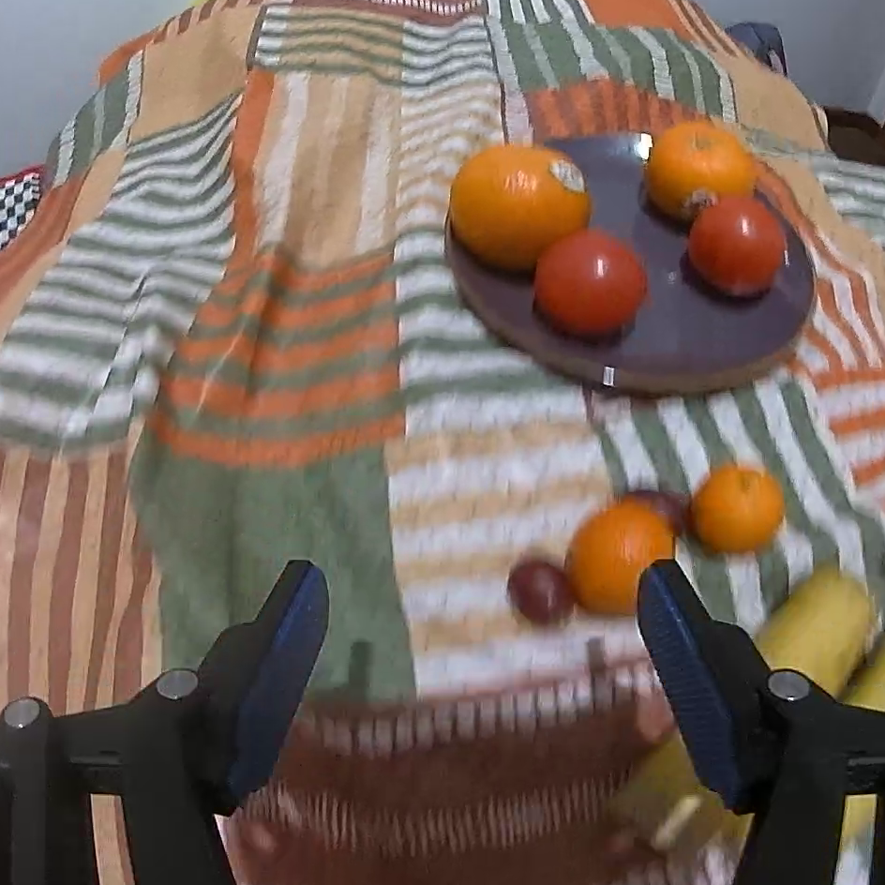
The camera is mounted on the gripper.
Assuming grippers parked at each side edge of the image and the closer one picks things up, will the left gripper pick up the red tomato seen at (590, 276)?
no
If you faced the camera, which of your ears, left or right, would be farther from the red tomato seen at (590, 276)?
right
